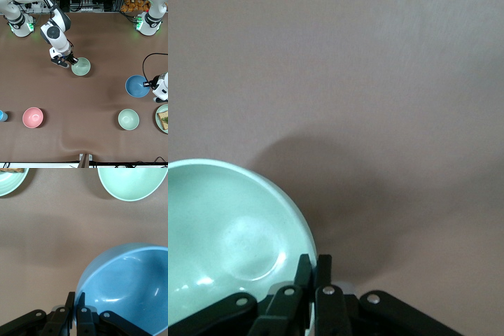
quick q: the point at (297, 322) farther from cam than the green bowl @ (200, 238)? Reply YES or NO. NO
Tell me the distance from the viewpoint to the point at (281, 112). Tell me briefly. Looks like 214 millimetres.
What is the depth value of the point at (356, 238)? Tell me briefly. Estimated at 226 millimetres.
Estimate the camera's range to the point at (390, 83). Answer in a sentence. It's 199 millimetres away.
